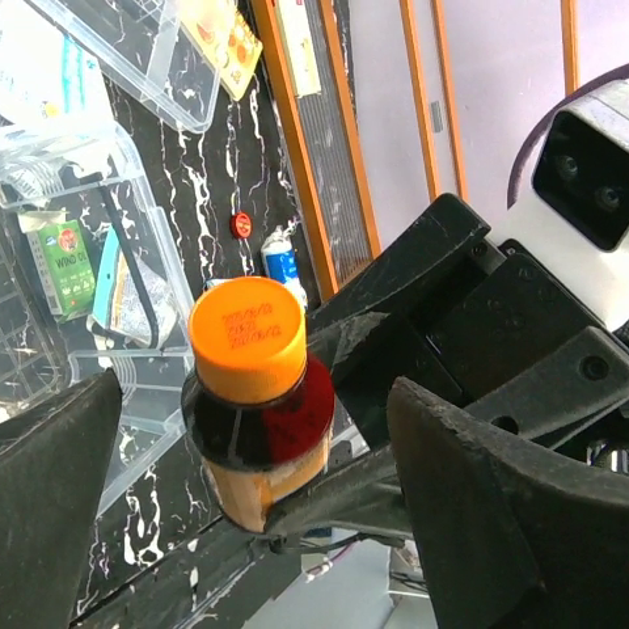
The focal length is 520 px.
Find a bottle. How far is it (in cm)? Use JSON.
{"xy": [258, 396], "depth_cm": 12.4}
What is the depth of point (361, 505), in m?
0.173
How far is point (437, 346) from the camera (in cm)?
20.5
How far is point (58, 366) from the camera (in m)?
0.348
